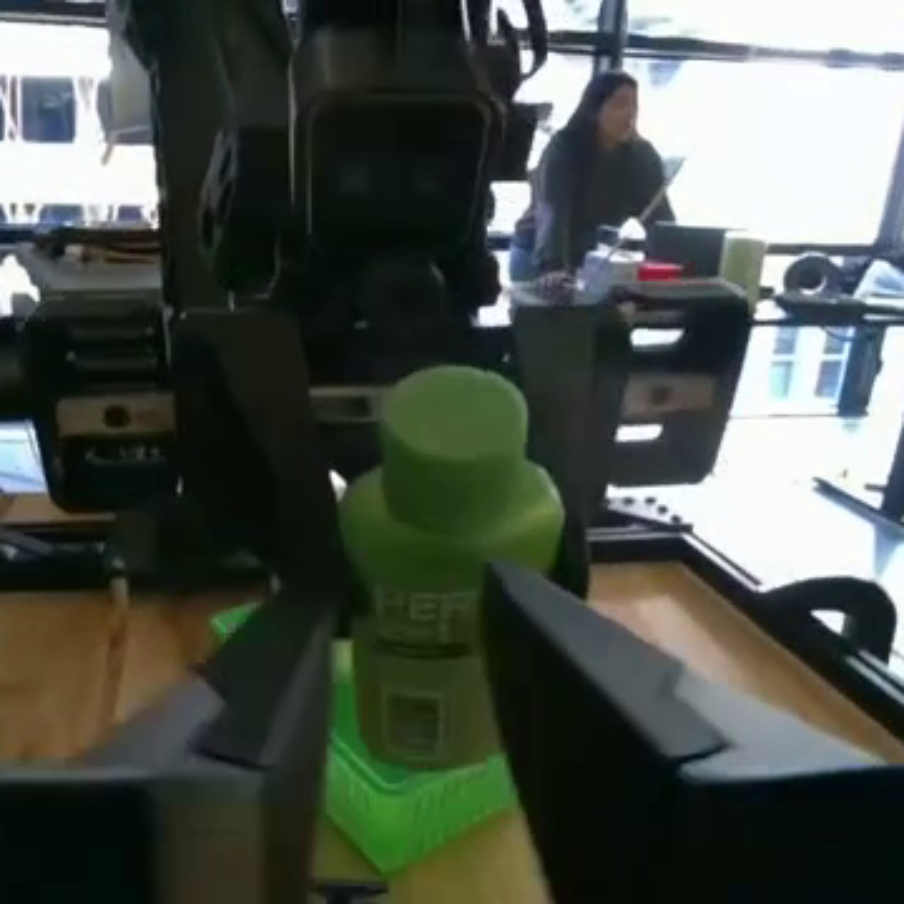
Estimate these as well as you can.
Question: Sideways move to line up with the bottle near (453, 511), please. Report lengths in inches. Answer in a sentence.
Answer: To line the gripper up with the bottle near (453, 511), it needs to move 0.2 in right.

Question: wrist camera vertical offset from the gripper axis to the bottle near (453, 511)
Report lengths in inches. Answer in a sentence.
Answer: Viewed through the wrist-mounted camera, the bottle near (453, 511) is displaced vertically from the gripper's boresight by 0.2 in up.

